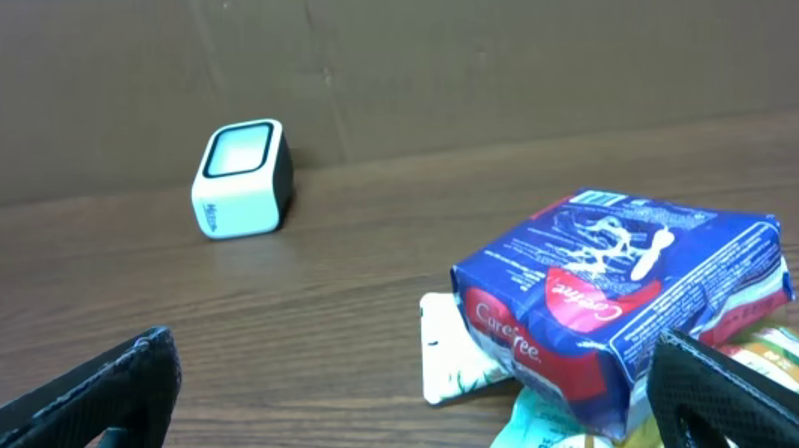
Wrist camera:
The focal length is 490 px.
Where is the barcode at pixel (597, 198) left-right relative to the gripper fingers, and how far? Answer in a sentence. For the fingers to line up with the barcode at pixel (597, 198), the hand should shift 4.4 inches to the right.
how far till the fingertips are even with the barcode at pixel (597, 198)
Answer in a sentence. The remaining forward travel before the fingers are even with the barcode at pixel (597, 198) is 7.6 inches.
